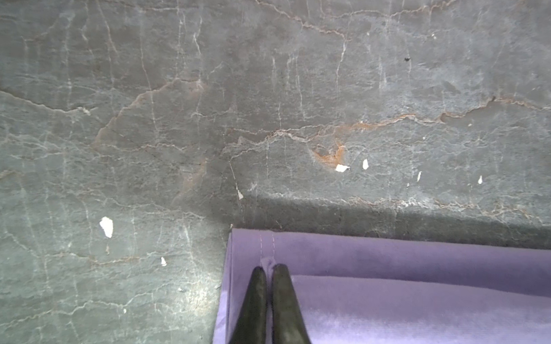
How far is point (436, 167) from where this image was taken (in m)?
0.136

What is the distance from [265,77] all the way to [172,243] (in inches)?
3.87

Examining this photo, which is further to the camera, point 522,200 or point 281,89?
point 522,200

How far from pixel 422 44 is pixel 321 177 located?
0.091m

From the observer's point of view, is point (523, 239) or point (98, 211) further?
point (523, 239)

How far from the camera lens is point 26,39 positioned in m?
0.106

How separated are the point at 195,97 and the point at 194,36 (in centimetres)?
3.0

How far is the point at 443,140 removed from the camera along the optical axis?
135mm

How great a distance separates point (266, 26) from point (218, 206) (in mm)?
94

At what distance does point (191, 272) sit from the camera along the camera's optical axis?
0.129 m

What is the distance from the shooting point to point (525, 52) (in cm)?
13.3

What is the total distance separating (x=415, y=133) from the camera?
0.132 metres

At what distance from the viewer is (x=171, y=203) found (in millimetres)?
123

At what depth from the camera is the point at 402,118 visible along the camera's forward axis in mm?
130

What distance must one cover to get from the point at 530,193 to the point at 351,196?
114 millimetres

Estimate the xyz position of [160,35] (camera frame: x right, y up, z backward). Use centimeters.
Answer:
(-6.0, 6.6, -11.2)

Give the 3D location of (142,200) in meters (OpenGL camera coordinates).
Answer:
(-0.071, -0.014, -0.122)

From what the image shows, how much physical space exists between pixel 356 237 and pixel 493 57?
0.127 metres

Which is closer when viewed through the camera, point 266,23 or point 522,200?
point 266,23

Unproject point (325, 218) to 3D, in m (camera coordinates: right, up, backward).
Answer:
(0.028, -0.024, -0.133)

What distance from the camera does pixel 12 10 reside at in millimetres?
103
